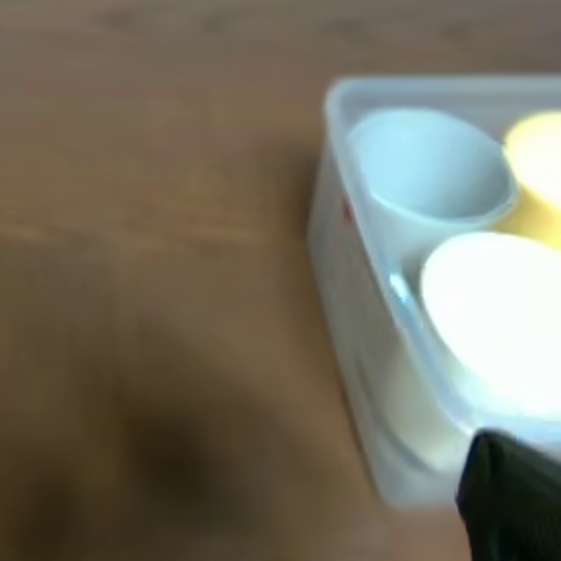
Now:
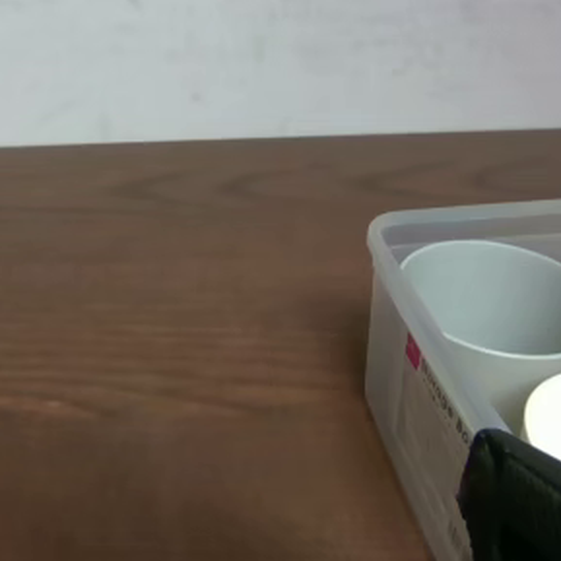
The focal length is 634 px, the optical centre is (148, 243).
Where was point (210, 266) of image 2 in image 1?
[178, 106]
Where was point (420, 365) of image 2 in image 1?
[350, 221]
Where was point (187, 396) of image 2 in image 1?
[148, 229]
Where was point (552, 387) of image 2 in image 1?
[452, 248]
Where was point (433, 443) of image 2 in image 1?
[352, 286]
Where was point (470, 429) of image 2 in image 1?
[377, 279]
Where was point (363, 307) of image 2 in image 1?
[314, 158]
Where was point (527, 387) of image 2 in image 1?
[430, 244]
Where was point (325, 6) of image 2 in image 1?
out of view
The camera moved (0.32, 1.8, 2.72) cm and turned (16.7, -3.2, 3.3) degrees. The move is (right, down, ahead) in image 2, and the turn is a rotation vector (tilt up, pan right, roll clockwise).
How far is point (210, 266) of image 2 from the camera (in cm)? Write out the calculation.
In image 1: (178, 106)
Lens distortion: small
Corrected for the turn = (178, 106) rotated by (-16.7, 3.2, -3.3) degrees = (210, 290)
Shift in y = 290 - 266 = 24 px
Pixels from centre = 290 - 243 = 47 px
Depth = (focal length * move down - pixels from centre * move ahead) / shift = (634 * 1.8 - 47 * 2.72) / 24 = (1141.2 - 127.84) / 24 = 1013.36 / 24 = 42.2 cm
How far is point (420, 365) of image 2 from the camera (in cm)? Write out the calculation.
In image 1: (350, 221)
Lens distortion: small
Corrected for the turn = (350, 221) rotated by (-16.7, 3.2, -3.3) degrees = (401, 397)
Shift in y = 397 - 365 = 32 px
Pixels from centre = 397 - 243 = 154 px
Depth = (focal length * move down - pixels from centre * move ahead) / shift = (634 * 1.8 - 154 * 2.72) / 32 = (1141.2 - 418.88) / 32 = 722.32 / 32 = 22.6 cm
